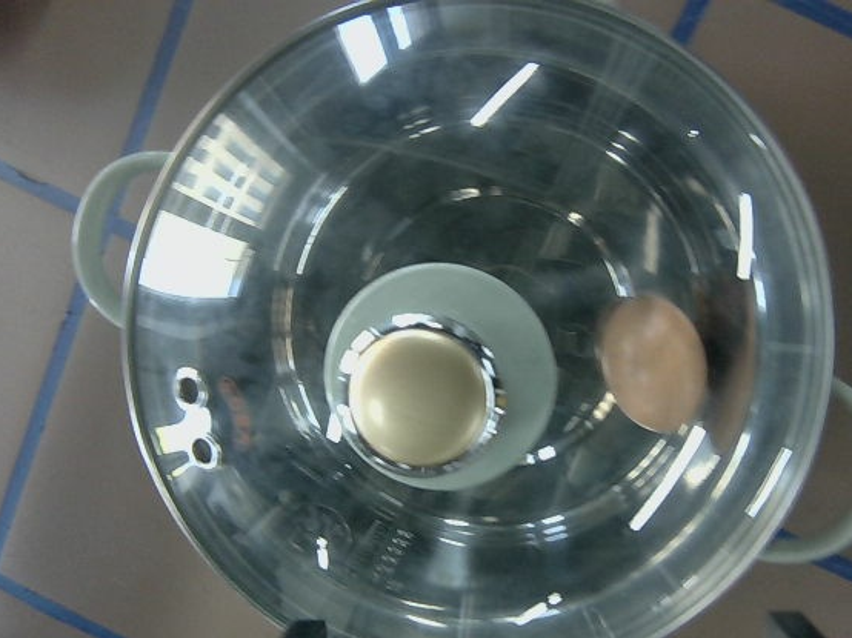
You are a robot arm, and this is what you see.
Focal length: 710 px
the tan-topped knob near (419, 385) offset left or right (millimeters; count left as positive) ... 30
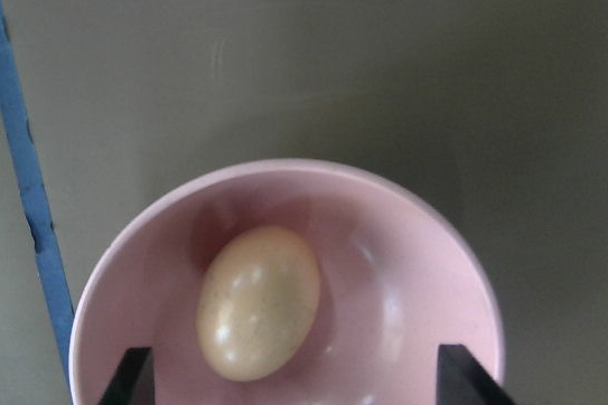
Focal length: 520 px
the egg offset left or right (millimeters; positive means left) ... 11
